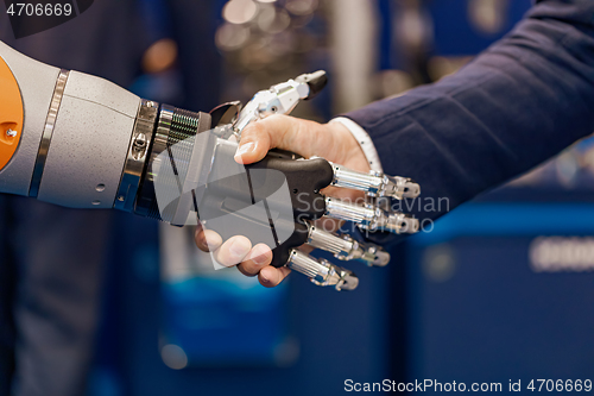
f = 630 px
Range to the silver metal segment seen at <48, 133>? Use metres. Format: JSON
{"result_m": 0.551}

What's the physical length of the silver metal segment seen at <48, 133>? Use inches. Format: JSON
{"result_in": 4.5}

